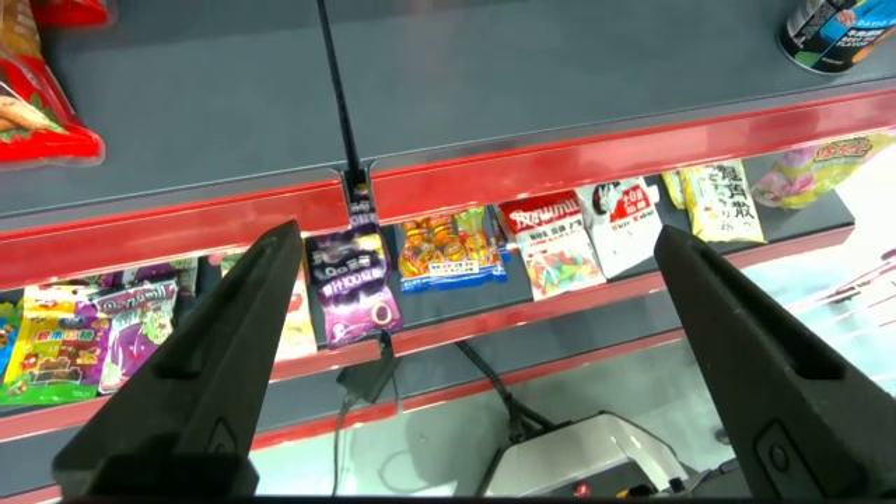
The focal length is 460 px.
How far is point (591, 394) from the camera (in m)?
1.169
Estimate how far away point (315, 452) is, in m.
1.005
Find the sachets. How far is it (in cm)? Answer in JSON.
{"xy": [562, 259], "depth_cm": 72.7}
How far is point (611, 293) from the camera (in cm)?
76.2
